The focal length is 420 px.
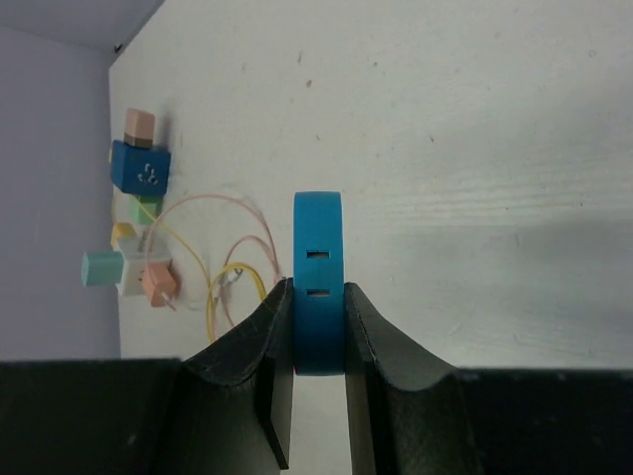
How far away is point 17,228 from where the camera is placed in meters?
0.69

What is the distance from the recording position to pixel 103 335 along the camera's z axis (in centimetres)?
77.1

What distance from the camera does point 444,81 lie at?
0.24 meters

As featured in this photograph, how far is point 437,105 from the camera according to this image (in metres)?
0.25

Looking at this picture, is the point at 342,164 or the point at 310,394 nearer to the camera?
the point at 342,164

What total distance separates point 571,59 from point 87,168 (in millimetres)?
792

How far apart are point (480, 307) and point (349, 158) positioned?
141 millimetres

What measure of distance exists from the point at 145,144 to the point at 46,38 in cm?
39.8

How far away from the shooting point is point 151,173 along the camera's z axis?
0.55 m

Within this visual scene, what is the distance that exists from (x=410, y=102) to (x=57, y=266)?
708 mm

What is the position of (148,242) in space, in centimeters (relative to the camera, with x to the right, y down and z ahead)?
(-22.5, 0.6, 55.8)

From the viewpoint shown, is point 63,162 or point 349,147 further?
point 63,162

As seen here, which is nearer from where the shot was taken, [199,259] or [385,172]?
[385,172]

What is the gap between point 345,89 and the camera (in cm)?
30.7

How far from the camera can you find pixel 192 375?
0.04m

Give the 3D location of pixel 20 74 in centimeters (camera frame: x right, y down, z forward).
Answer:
(-50.4, -27.8, 70.8)

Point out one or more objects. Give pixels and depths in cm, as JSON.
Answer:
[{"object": "blue plug", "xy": [318, 225], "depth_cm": 13.8}]

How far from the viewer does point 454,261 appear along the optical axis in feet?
0.80
